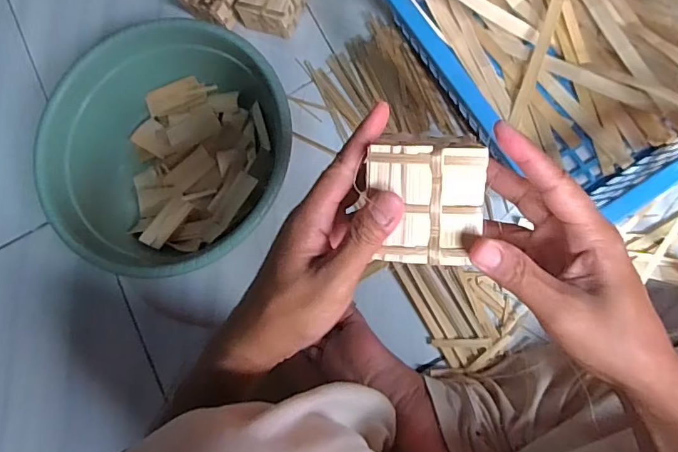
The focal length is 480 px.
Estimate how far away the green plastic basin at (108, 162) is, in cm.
61.1
